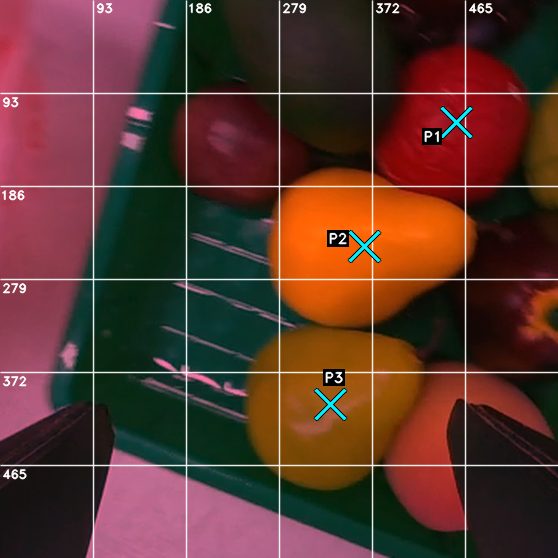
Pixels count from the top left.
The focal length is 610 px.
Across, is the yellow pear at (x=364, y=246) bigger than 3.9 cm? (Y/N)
Y
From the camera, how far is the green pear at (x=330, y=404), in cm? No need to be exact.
25 cm
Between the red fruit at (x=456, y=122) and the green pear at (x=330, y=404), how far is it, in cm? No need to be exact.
12 cm
